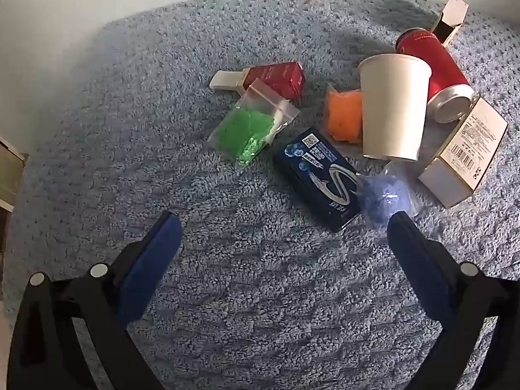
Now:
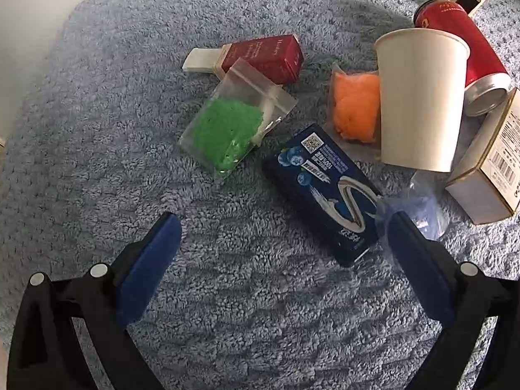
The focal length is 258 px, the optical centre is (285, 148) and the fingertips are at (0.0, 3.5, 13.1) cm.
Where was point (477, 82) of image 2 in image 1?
[441, 93]
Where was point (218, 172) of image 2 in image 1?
[239, 162]
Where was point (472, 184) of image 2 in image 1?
[436, 170]
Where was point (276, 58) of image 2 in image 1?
[284, 79]
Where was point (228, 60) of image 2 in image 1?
[247, 80]
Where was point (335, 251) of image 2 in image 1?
[327, 222]
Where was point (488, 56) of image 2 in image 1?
[452, 73]
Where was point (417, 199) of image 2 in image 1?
[387, 177]
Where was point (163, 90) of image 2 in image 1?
[193, 102]
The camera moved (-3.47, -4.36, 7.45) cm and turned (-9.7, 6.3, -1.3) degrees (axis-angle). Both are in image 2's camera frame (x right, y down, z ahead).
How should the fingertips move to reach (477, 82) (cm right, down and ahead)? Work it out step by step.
Same point in image 1: (441, 93)
Lens distortion: too large to triangulate
Depth ≈ 15.1 cm
Right of the camera ≈ 14.7 cm
Down from the camera ≈ -5.0 cm
From the fingertips = (right, down, depth) − fingertips = (14.7, -5.0, 15.1) − (0.0, 3.5, 13.1) = (14.7, -8.5, 2.0) cm
Would closing now pinch that exact spot? no
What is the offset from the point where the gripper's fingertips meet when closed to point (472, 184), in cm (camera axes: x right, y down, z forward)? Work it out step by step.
Same point in image 1: (436, 170)
Lens distortion: too large to triangulate
Depth ≈ 14.0 cm
Right of the camera ≈ 12.8 cm
Down from the camera ≈ 2.5 cm
From the fingertips = (right, down, depth) − fingertips = (12.8, 2.5, 14.0) − (0.0, 3.5, 13.1) = (12.8, -1.0, 0.9) cm
Would closing now pinch that exact spot? no
